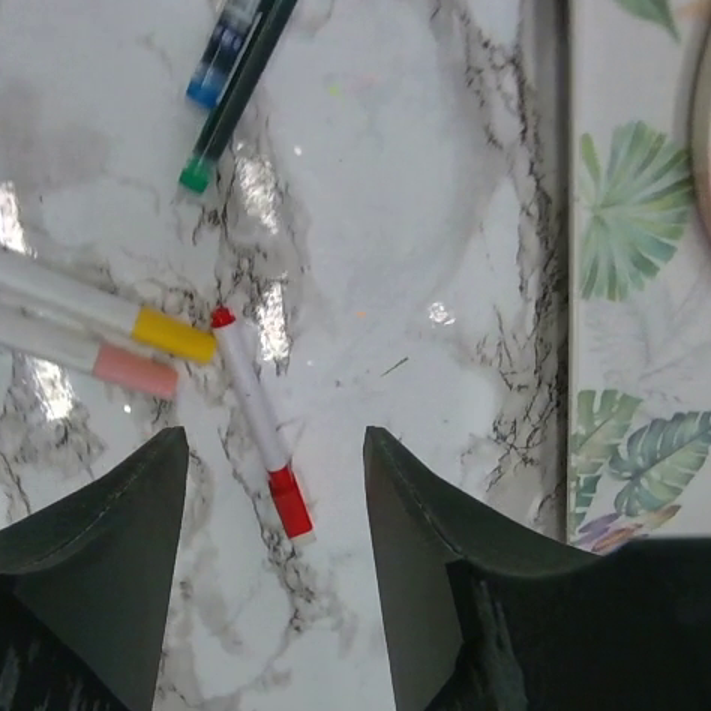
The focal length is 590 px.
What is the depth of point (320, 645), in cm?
30.0
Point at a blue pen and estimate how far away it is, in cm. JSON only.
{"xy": [236, 30], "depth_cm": 18.3}
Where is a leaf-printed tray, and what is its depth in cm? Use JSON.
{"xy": [672, 383], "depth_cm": 27.4}
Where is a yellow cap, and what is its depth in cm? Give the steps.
Location: (159, 330)
Edge pixels: (135, 321), (213, 352)
Size in the image = √((213 - 135)² + (352 - 321)²) = 84 px
True size ≈ 3.0 cm
Depth = focal length × true size / size in the image = 590 × 3.0 / 84 = 21.1 cm
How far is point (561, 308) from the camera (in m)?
0.254
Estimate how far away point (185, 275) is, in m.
0.216
